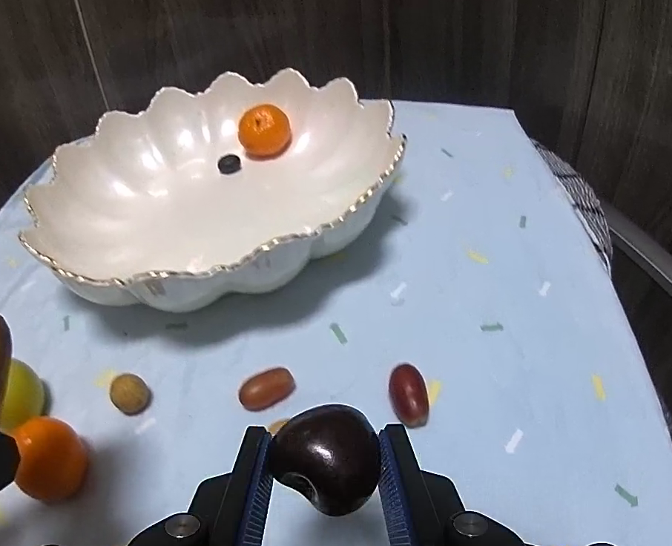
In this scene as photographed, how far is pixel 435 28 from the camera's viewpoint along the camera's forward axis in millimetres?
564

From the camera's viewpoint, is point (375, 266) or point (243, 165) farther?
point (243, 165)

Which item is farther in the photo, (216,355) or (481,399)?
(216,355)

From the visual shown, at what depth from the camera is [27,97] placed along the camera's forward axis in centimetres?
47.6

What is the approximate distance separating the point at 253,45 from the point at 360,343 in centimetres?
51.6

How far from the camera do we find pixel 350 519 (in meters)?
0.182

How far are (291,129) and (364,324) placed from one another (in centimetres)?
21.8

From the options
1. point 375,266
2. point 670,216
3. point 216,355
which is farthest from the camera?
point 670,216

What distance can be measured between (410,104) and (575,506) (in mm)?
435

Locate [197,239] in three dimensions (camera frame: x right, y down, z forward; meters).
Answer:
(-0.102, -0.026, 0.329)

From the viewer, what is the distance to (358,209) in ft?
0.807

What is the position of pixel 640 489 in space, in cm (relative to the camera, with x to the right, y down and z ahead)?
(15.3, 10.2, 17.1)

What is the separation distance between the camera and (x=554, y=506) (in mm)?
175

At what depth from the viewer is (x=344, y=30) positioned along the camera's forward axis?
0.638 m

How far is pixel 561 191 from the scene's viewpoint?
34.3 cm

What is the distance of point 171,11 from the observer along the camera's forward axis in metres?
0.508

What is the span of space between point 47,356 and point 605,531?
344 millimetres
